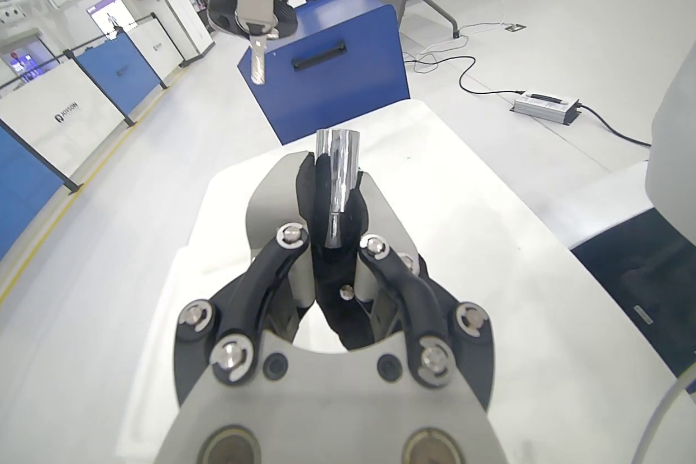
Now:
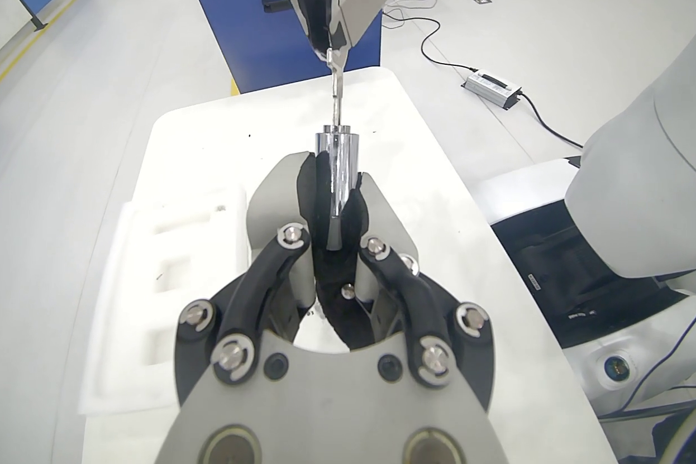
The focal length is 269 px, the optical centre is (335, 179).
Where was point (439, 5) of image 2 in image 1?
[471, 42]
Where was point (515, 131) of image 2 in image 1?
[583, 145]
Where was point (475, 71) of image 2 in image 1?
[522, 93]
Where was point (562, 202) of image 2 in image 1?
[654, 209]
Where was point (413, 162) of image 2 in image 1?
[454, 181]
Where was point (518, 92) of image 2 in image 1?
[577, 105]
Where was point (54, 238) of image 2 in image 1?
[133, 301]
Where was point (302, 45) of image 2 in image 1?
[332, 94]
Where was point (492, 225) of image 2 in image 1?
[574, 248]
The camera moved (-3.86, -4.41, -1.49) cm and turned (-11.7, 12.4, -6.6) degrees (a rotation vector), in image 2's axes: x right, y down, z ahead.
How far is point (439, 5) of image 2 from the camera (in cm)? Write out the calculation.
Same point in image 1: (471, 42)
Lens distortion: small
Corrected for the turn = (471, 42) rotated by (11.7, -12.4, 6.6) degrees = (434, -4)
Parallax in y = -4 - 5 = -9 px, too small to triangulate
Depth ≈ 214.7 cm
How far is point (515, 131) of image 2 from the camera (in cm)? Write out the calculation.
Same point in image 1: (583, 145)
Lens distortion: too large to triangulate
Depth ≈ 130.5 cm
